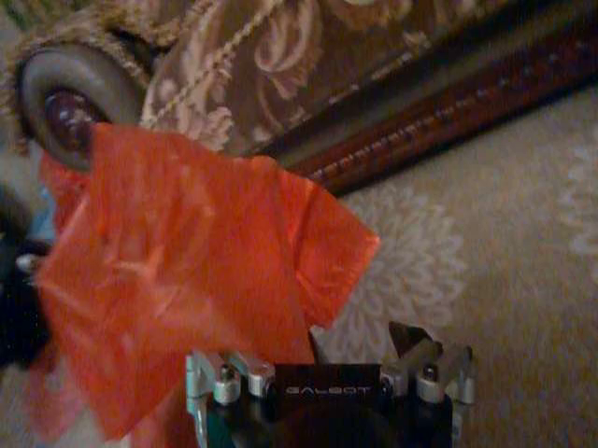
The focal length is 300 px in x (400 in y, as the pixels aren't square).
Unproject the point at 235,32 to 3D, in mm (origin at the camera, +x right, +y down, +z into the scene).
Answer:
(-122, -273, 556)

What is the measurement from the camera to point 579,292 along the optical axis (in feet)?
1.50

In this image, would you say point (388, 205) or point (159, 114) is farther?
point (388, 205)

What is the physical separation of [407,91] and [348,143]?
0.15 metres

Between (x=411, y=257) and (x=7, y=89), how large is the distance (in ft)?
3.13

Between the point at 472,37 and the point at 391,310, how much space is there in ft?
1.39

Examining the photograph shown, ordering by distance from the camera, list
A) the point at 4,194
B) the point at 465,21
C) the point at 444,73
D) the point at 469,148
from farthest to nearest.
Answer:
the point at 4,194 → the point at 469,148 → the point at 444,73 → the point at 465,21

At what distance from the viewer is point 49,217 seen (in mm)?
1150

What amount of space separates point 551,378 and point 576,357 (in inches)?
1.59

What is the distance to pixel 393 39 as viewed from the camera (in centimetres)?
50.3

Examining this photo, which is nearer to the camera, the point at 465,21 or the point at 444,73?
the point at 465,21

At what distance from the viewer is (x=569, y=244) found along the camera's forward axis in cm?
50.0

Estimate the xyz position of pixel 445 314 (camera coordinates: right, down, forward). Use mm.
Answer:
(258, 114, 546)

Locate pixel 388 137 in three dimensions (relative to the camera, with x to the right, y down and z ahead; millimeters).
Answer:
(194, -157, 688)

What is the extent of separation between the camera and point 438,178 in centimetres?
73.1

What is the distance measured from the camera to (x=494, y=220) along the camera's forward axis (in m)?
0.59

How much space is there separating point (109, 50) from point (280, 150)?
1.394 ft

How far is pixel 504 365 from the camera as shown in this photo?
45.4cm

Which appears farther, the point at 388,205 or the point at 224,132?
the point at 388,205

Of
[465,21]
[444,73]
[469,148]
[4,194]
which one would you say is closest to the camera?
[465,21]

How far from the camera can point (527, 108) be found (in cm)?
70.4

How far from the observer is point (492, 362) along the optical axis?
464mm

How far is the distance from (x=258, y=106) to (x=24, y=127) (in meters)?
0.61
